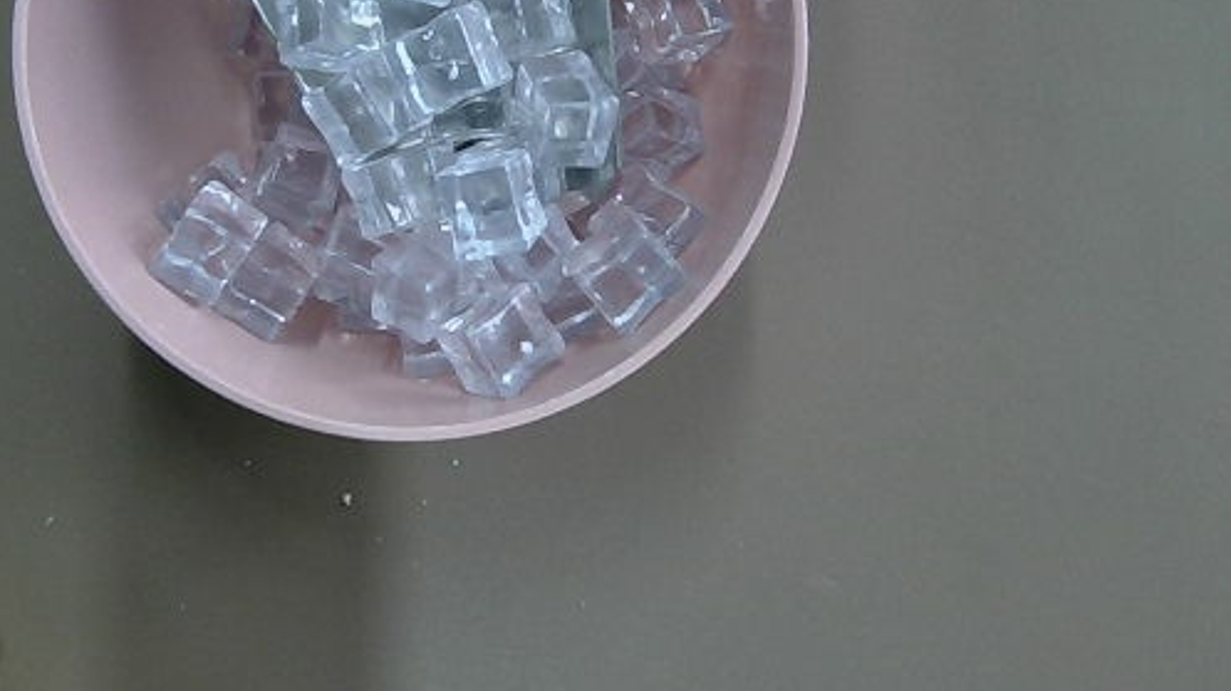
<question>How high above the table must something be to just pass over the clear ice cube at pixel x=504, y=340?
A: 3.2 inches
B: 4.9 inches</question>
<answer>A</answer>
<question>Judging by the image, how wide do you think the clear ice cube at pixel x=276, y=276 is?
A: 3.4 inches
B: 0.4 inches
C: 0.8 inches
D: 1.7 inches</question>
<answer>C</answer>
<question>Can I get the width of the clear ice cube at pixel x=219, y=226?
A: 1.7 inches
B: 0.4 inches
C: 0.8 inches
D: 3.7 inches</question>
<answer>C</answer>
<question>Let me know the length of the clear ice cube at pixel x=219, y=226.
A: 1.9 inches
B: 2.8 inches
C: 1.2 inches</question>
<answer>C</answer>
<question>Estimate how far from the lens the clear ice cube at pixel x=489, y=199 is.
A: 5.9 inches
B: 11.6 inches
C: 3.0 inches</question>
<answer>B</answer>
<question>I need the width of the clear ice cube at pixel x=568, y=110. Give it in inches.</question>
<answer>1.0 inches</answer>
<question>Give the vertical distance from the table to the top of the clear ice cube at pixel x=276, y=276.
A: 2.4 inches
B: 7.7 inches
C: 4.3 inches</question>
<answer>A</answer>
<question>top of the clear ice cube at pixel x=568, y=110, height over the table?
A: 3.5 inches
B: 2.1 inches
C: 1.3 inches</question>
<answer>A</answer>
